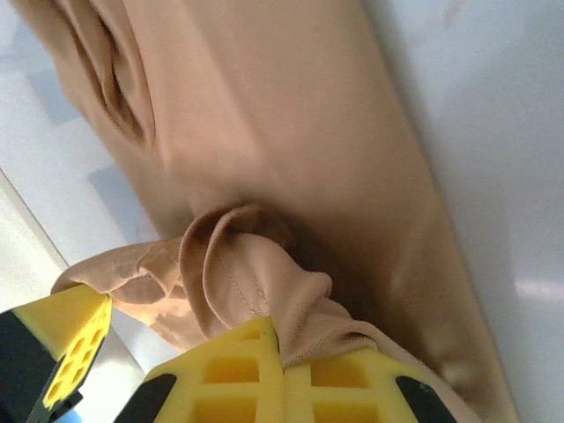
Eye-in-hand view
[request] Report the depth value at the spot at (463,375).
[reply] 131 millimeters
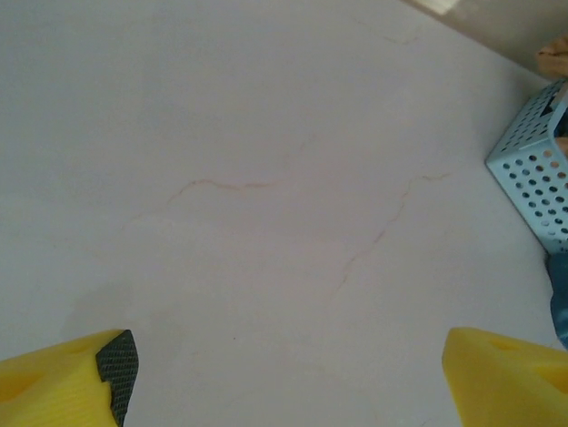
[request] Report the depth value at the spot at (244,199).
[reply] 299 millimeters
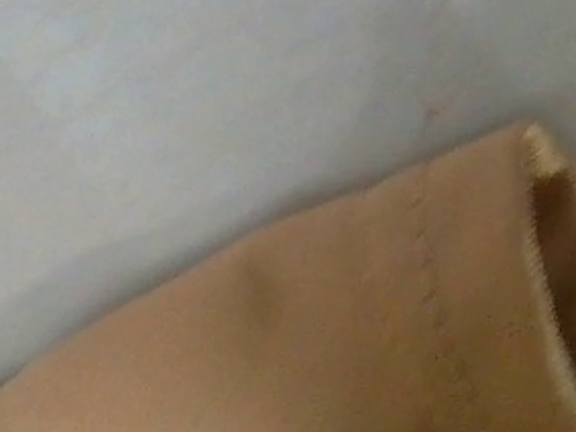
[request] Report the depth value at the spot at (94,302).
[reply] 105 millimeters
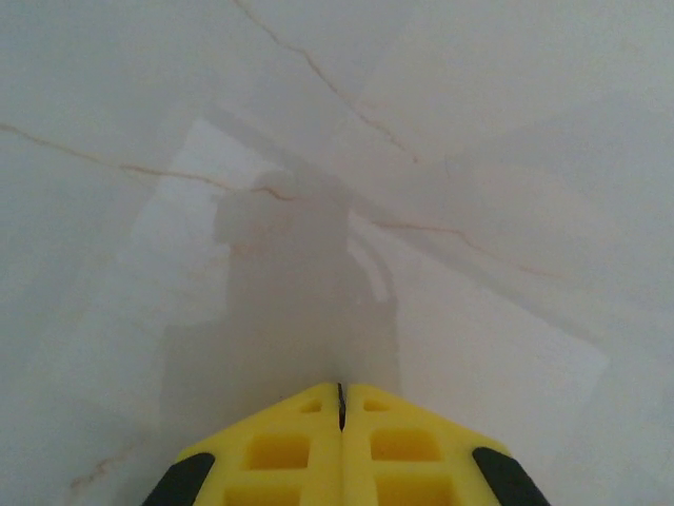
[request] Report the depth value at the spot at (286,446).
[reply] 72 millimeters
